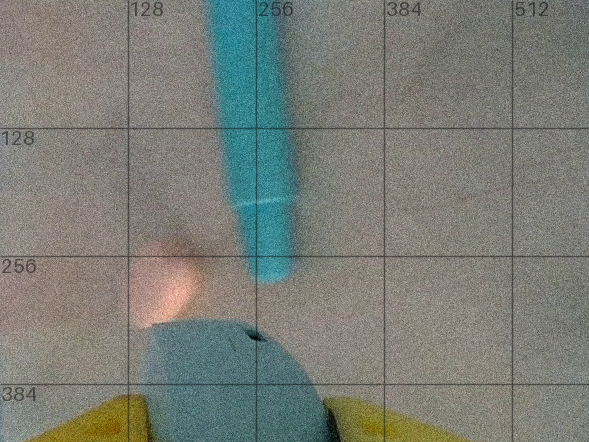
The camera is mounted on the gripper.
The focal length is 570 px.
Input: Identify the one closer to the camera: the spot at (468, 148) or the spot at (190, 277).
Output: The spot at (468, 148).
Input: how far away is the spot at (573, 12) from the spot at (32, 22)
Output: 0.492 m.
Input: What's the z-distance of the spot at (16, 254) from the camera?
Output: 0.559 m.
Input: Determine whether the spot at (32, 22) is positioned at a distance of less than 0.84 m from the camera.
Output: Yep.
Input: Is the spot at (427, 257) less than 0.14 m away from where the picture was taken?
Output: Nope.
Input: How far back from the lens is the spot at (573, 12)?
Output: 0.188 m.
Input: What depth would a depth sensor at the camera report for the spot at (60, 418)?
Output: 0.483 m.
